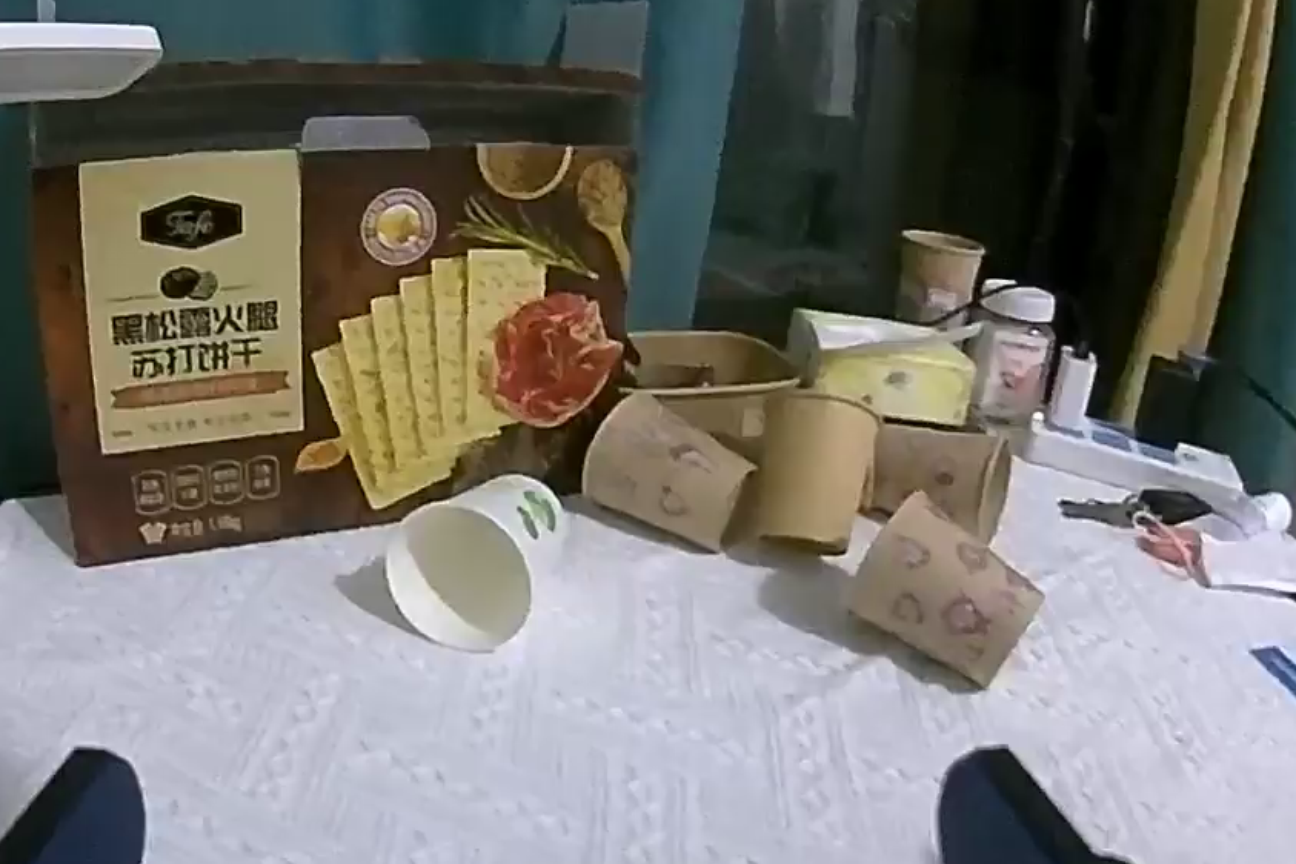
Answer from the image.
<question>which one is shorter in length in real life, the cracker box at (320,297) or the cup?</question>
<answer>cup</answer>
<question>Could you work out how the cracker box at (320,297) must move to reach the cup at (466,561), in terms of the camera's left/right, up/down and forward/back? Give it in millimetres.</question>
<answer>right 77; down 130; back 31</answer>
